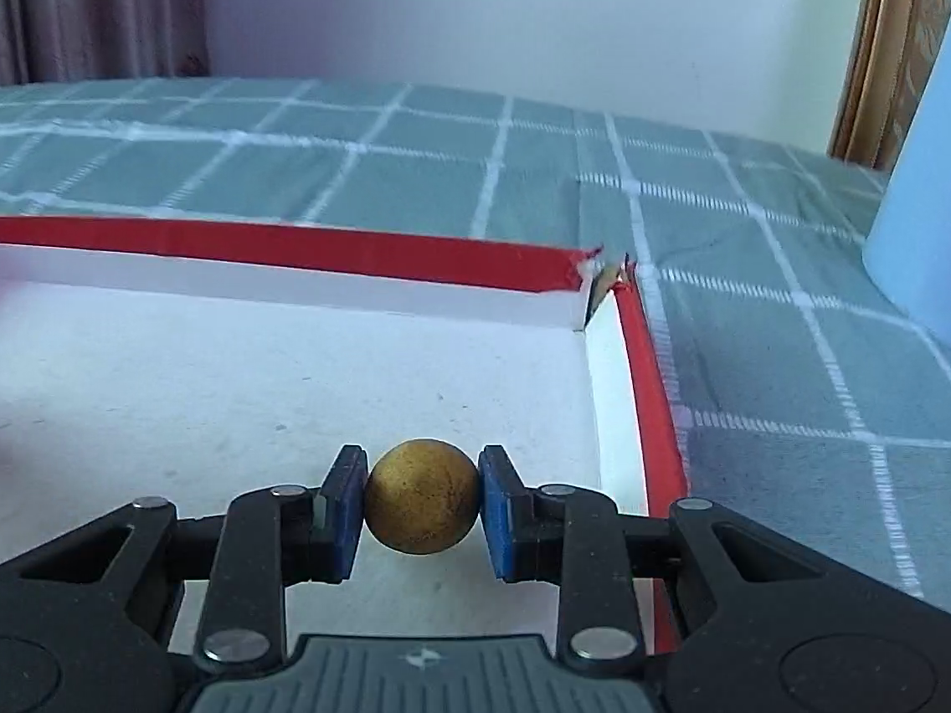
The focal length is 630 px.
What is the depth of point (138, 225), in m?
0.25
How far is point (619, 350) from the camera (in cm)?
21.4
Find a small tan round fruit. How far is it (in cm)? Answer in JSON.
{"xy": [420, 500], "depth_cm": 12.3}
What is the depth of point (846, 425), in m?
0.21
